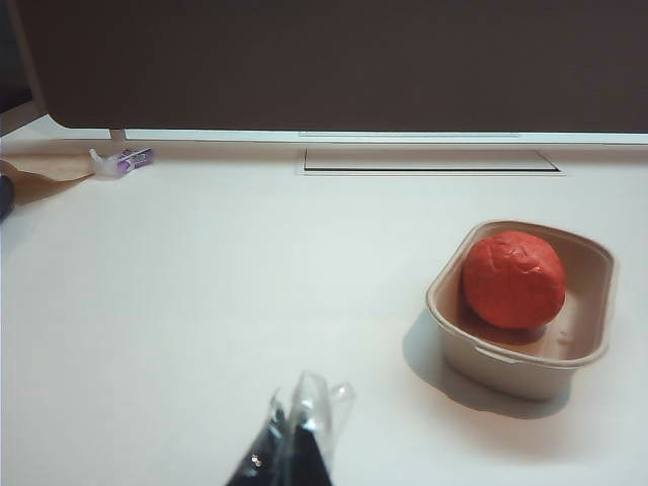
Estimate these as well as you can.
> Can you see the beige oblong pulp-paper lunchbox?
Yes
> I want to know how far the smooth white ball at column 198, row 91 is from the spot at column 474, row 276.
Not visible
> Where in the image do you see the wrinkled red-orange ball, and how far from the camera (in inches)?
column 513, row 279, 12.8 inches
> What's the range from the camera to the spot at column 416, row 126?
Approx. 30.5 inches
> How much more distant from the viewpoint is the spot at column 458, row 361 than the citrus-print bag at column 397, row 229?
No citrus-print bag visible
